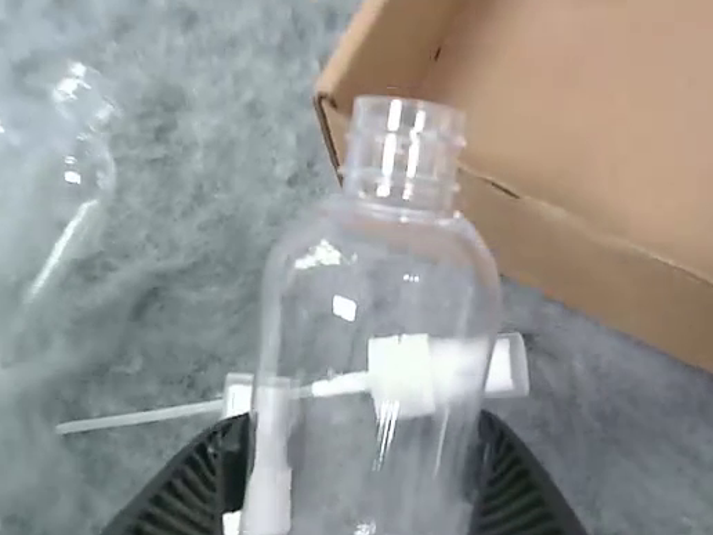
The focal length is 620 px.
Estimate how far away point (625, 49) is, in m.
0.202
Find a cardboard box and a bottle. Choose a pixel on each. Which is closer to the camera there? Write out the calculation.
Cardboard box: pixel (618, 192), depth ≈ 19.2 cm
Bottle: pixel (382, 293), depth ≈ 11.8 cm
Comparison: 11.8 < 19.2
Closer to the camera: bottle
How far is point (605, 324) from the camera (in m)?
0.177
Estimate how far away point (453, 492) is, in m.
0.130
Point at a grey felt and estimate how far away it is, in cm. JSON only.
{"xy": [683, 476], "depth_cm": 16.7}
